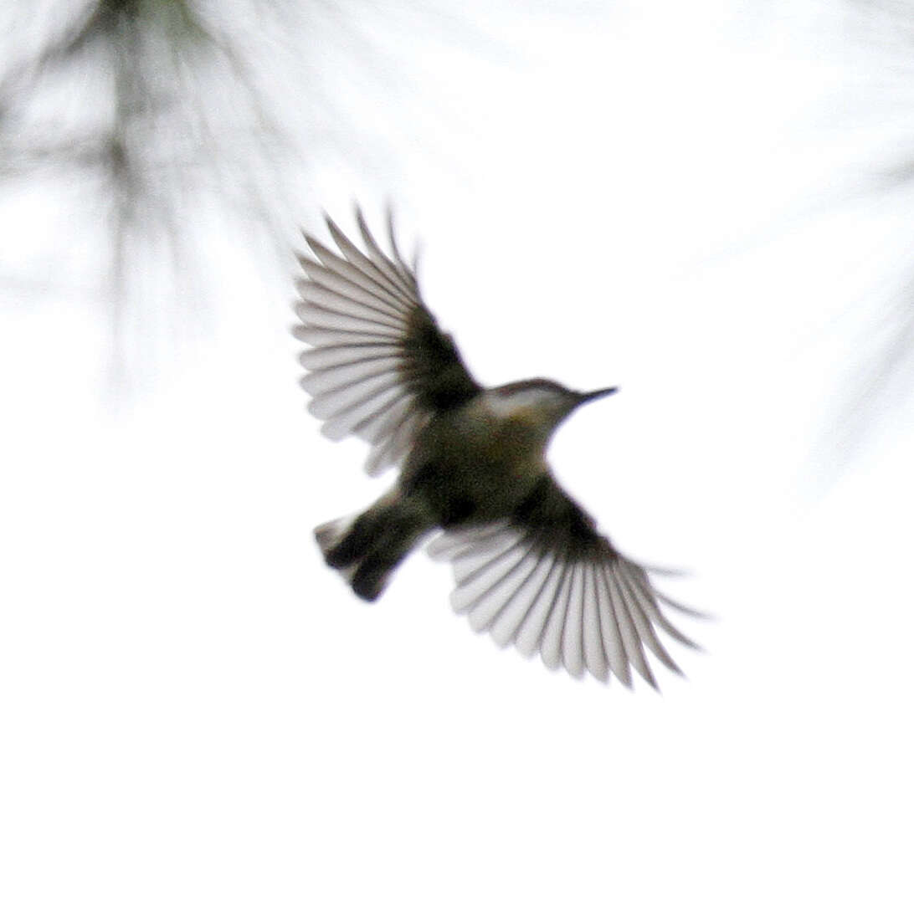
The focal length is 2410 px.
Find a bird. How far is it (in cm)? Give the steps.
Location: (464, 473)
Edges: (296, 254), (629, 685)
Apparent size = sqrt((629 - 296)^2 + (685 - 254)^2) = 545 px
Real size ≈ 16.5 cm
Depth = focal length * real size / apparent size = 2410 * 16.5 / 545 = 73.0 cm
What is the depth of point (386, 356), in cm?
73.1
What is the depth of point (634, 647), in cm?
75.7
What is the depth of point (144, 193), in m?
0.591
